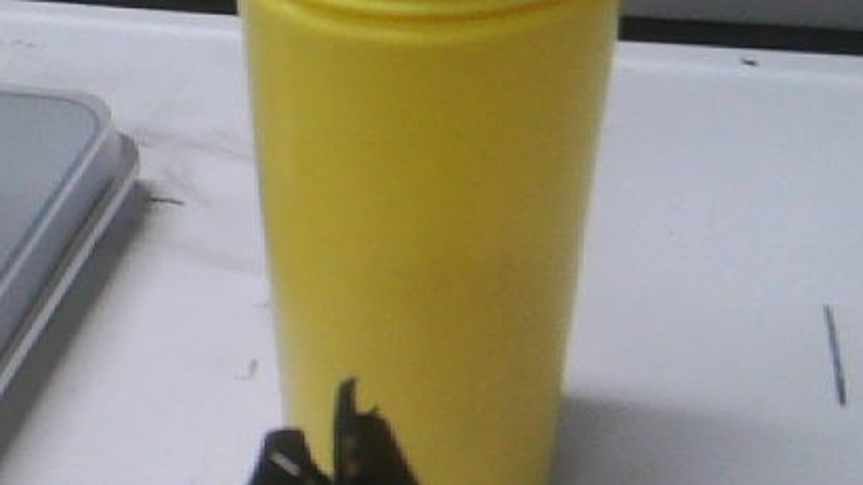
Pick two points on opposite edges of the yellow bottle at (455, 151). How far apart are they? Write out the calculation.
True size ≈ 5.8 cm
Opposite edges: (259, 151), (593, 151)
Size in the image = 593 - 259 = 334 px
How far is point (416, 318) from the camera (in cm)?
18.6
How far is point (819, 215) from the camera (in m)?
0.33
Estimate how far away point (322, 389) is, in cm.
20.9
